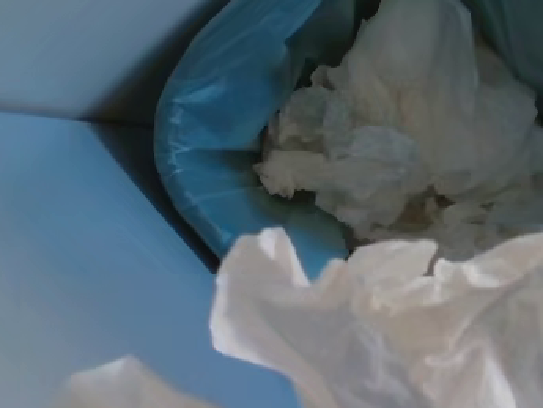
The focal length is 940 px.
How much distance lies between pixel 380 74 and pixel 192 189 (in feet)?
0.711

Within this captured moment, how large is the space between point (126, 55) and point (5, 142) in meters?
0.122

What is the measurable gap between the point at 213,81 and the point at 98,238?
0.163m

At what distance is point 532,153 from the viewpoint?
780mm

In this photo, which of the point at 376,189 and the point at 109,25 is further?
the point at 376,189

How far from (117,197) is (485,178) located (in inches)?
13.73

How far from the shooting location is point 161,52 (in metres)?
0.624

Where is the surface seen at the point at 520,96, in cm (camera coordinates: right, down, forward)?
(19.9, -8.6, 74.2)

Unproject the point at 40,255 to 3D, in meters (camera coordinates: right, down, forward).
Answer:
(-0.100, 0.022, 0.422)

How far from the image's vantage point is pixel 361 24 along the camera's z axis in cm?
72.8

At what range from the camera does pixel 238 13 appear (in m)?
0.584

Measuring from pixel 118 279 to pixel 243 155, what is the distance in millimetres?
290

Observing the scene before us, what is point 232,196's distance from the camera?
662 millimetres

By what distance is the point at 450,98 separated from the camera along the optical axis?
0.743m

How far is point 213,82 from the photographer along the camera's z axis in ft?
2.020

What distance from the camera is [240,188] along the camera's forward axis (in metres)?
0.695

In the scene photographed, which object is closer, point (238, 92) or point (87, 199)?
point (87, 199)

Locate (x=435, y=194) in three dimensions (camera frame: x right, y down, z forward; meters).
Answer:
(0.141, -0.008, 0.807)

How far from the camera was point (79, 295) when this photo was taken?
0.426 metres

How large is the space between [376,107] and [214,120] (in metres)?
0.153
